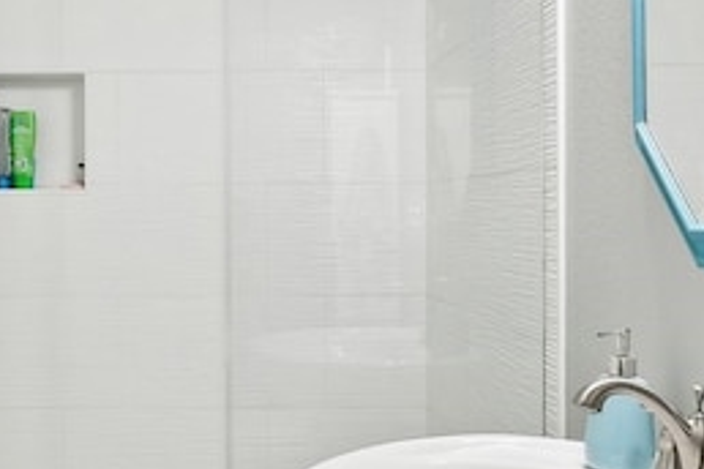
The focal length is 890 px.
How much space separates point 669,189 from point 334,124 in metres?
0.62

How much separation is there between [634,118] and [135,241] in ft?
4.51

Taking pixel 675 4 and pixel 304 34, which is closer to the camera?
pixel 675 4

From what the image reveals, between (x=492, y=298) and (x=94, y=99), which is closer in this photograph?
(x=492, y=298)

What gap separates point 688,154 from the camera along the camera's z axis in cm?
124

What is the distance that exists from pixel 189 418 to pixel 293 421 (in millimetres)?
724

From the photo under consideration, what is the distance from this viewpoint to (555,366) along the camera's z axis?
1.67 meters

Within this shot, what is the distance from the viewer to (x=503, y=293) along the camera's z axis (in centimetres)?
167

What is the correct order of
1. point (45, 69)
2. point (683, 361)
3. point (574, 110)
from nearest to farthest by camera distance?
point (683, 361) < point (574, 110) < point (45, 69)

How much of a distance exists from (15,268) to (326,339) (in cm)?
104

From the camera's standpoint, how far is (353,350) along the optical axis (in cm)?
167

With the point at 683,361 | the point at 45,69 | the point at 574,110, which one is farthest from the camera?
the point at 45,69

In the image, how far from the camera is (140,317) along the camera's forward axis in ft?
7.60

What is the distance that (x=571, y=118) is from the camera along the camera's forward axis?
1.62 m

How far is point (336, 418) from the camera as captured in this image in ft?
5.54

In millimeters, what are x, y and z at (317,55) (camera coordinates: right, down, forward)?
(-68, -332, 1647)

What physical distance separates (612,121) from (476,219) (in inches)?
12.2

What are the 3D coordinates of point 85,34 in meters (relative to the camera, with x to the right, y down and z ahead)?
(-0.71, -0.53, 2.28)

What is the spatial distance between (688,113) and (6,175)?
5.56 ft

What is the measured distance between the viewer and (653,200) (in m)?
1.35

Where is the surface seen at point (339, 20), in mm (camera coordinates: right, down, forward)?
(-28, -396, 1641)

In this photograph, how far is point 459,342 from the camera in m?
1.67

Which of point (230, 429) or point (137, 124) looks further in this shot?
point (137, 124)
